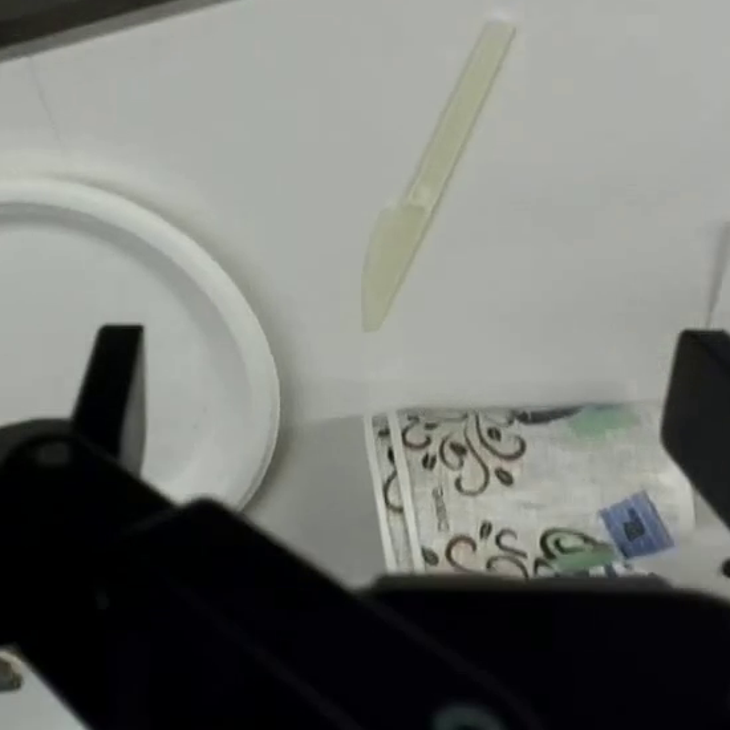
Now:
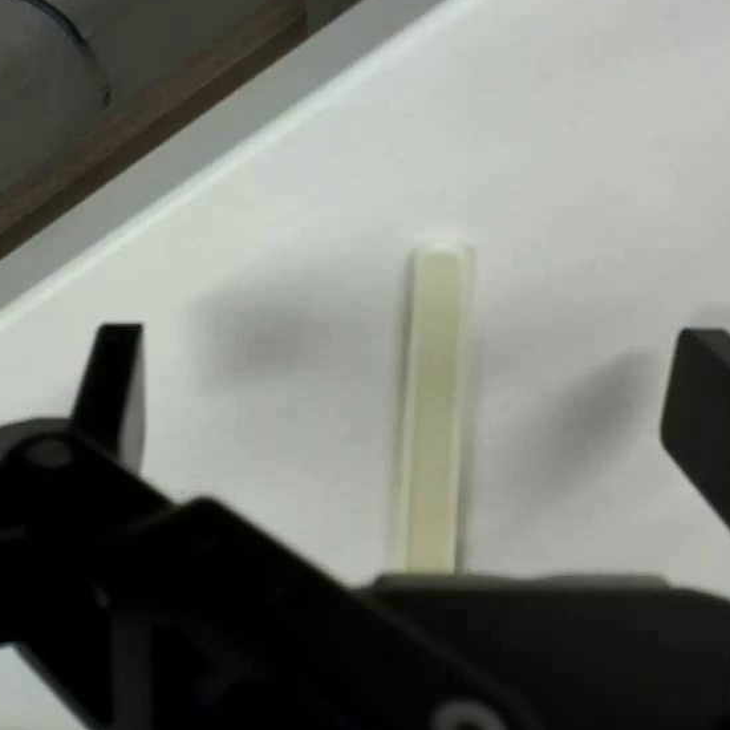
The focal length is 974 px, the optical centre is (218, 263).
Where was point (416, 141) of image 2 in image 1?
out of view
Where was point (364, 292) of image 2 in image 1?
[460, 32]
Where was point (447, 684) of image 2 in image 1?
on the gripper
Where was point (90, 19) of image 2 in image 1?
out of view
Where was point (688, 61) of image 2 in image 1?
out of view
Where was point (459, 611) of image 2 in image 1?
on the gripper
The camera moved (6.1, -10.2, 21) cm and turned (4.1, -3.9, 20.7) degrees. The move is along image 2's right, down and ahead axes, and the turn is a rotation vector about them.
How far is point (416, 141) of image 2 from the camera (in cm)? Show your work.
Same point in image 1: out of view, so can't triangulate
Depth ≈ 16.2 cm
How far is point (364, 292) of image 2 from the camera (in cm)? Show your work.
Same point in image 1: (460, 32)
Lens distortion: small
Without the rotation = (460, 32) rotated by (-4.1, 3.9, -20.7) degrees = (440, 18)
Parallax in y = 18 - 292 = -274 px
Pixels from centre = 18 - 263 = -245 px
Depth = (focal length * move down - pixels from centre * move ahead) / parallax = (974 * (-10.2) - (-245) * 21) / (-274) = (-9934.8 - (-5145)) / (-274) = -4789.8 / (-274) = 17.5 cm
